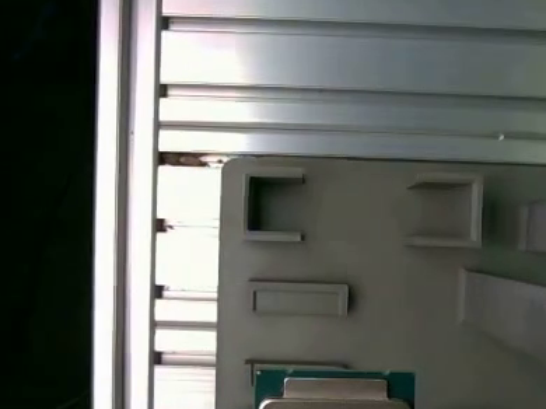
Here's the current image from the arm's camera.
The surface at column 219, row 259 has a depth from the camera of 12.7 inches.
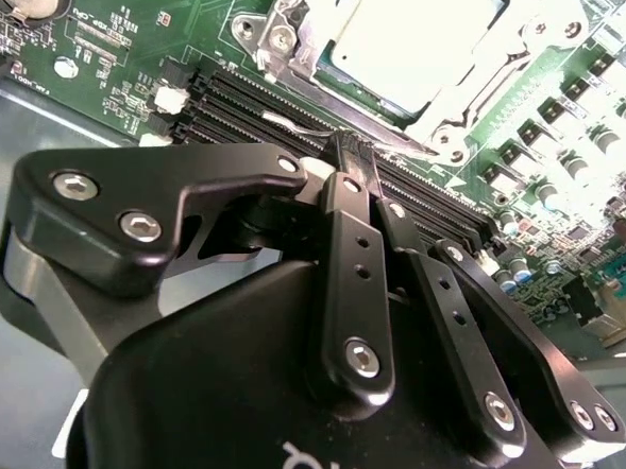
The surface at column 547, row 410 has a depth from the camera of 3.6 inches.
